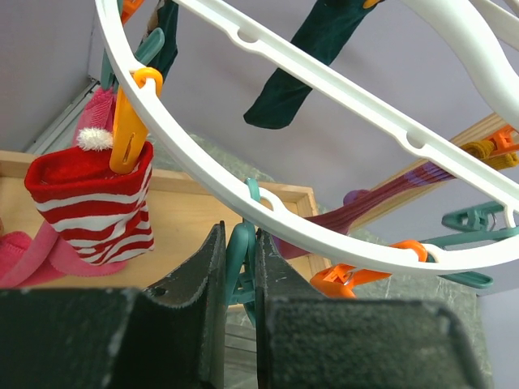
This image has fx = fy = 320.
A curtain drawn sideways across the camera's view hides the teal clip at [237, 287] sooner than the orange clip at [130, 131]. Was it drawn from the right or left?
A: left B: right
B
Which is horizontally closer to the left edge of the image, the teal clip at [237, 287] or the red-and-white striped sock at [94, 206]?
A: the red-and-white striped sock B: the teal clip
A
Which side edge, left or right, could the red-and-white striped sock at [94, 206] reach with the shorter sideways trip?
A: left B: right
A
